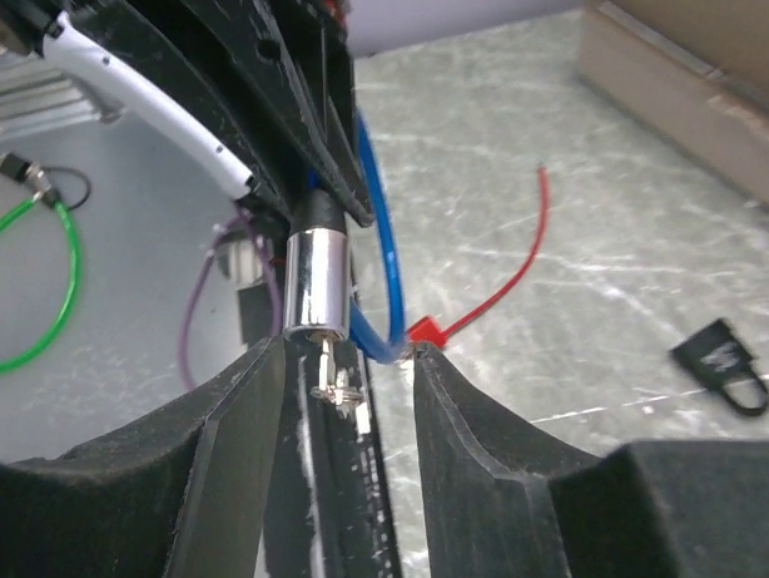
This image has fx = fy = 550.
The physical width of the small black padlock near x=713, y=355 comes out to fifty millimetres.
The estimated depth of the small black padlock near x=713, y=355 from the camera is four hundred ninety-seven millimetres.
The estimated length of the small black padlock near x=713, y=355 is ninety millimetres.
